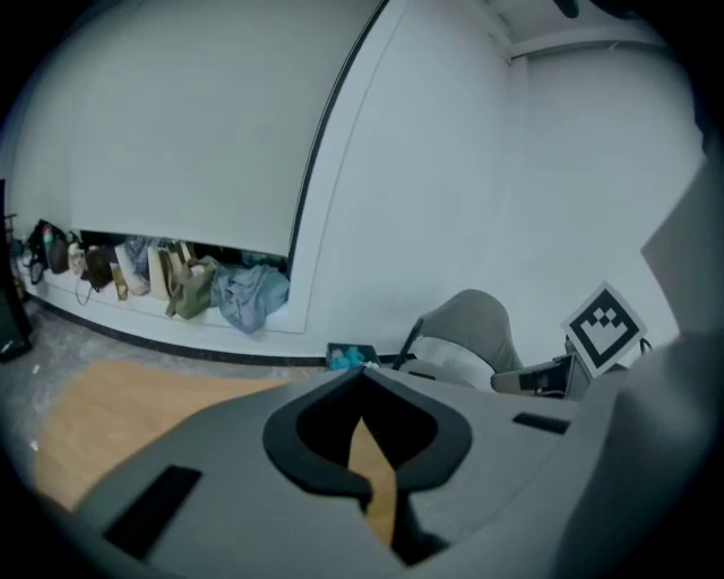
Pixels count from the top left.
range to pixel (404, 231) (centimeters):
83.0
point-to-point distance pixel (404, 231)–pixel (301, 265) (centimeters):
52.4
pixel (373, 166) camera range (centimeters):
64.9
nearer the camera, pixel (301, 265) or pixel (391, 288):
pixel (301, 265)
